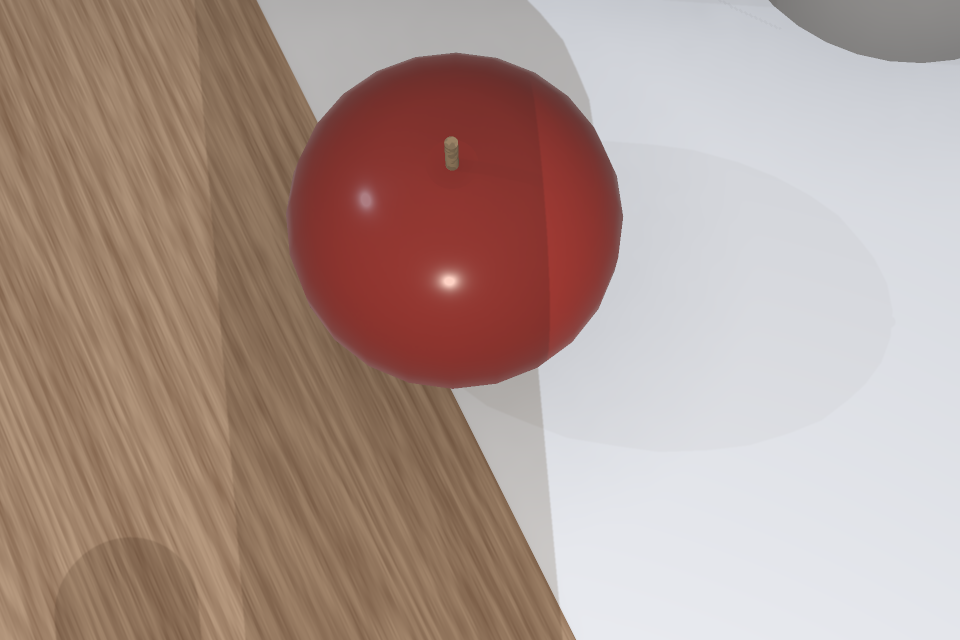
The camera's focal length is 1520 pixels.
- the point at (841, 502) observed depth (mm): 327
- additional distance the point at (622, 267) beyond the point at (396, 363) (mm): 45
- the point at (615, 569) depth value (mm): 323
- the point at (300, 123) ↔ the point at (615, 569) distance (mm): 124
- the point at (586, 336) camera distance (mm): 337
